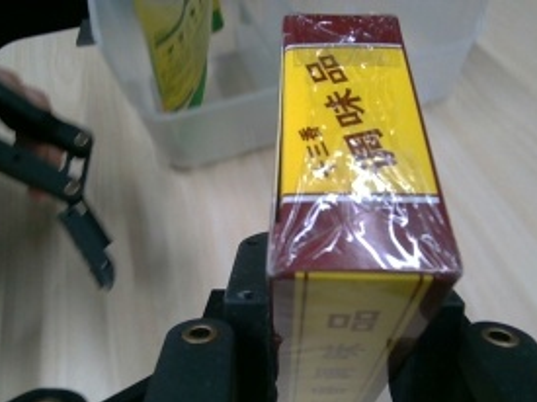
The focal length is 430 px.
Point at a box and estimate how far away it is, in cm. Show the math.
Location: (364, 262)
Endpoints: (270, 231), (452, 231)
Size in pixels = 452 - 270 = 182 px
True size ≈ 2.3 cm
Depth = focal length · true size / size in pixels = 430 · 2.3 / 182 = 5.4 cm
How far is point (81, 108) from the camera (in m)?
0.328
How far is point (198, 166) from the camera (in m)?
0.284
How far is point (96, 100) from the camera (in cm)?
33.3
